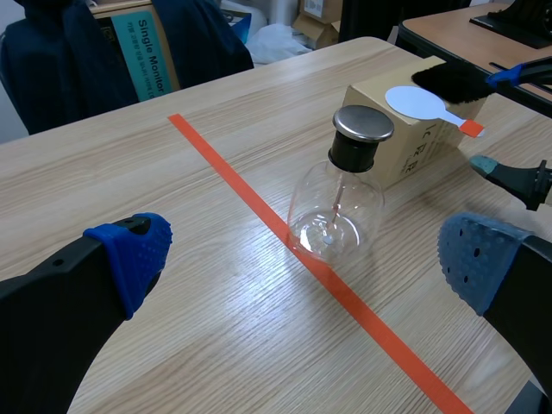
Which is farther away in this picture, point (245,372) or point (476,88)?
Answer:
Point (476,88) is further.
Depth estimate for point (267,368), please. In cm, please.
Answer:
Approximately 29.0 cm.
Report the depth difference of point (168,115) with respect to point (42,304). In cm, please.
Answer:
I'd say 45.2 cm.
